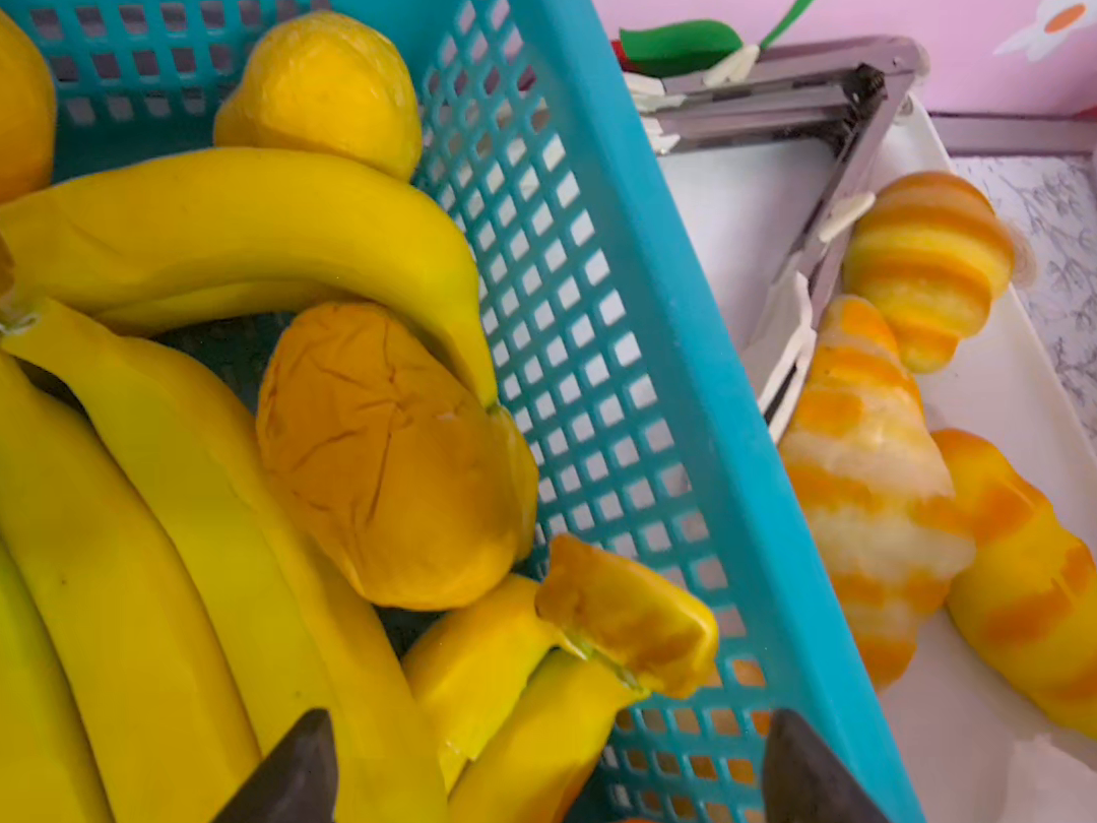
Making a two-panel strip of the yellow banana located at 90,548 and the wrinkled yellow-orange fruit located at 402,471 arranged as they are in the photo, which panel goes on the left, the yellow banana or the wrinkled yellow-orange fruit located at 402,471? The yellow banana.
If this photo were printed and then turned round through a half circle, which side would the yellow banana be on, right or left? Right.
